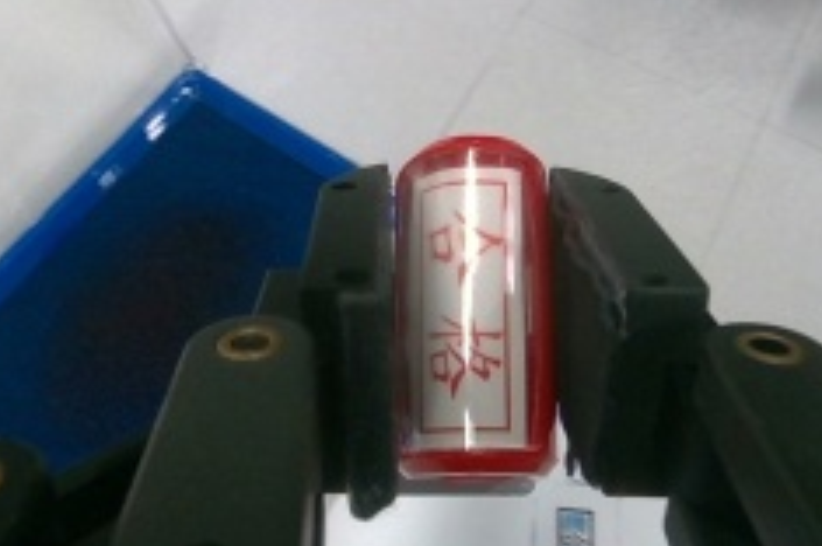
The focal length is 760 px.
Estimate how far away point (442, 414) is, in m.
0.101
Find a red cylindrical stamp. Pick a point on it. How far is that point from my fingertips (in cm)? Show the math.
Where the fingertips would meet: at (450, 271), depth ≈ 10.8 cm
Red cylindrical stamp: at (473, 379), depth ≈ 10.1 cm
Ahead = object depth − fingertip depth = 10.1 − 10.8 = -0.7 cm
Right of the fingertips ≈ 0.3 cm
Down from the fingertips ≈ 1.5 cm
Straight-line distance = √(ahead² + right² + down²) = √((-0.7)² + 0.3² + 1.5²) = 1.7 cm
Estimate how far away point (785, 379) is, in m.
0.074
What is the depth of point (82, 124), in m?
0.242
